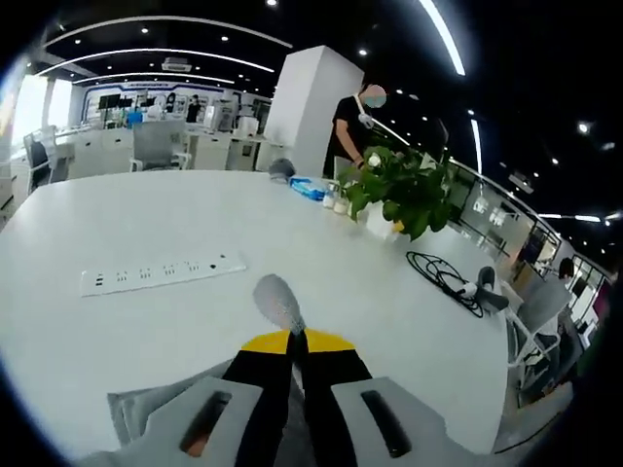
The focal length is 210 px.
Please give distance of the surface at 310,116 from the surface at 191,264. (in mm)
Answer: 3133 mm
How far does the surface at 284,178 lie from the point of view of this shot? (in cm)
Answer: 88.3 cm
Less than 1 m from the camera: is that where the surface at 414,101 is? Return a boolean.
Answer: false
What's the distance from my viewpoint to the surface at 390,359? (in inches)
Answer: 9.7 in
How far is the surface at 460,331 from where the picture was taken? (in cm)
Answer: 32.9 cm
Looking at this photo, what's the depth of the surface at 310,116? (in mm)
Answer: 2787 mm
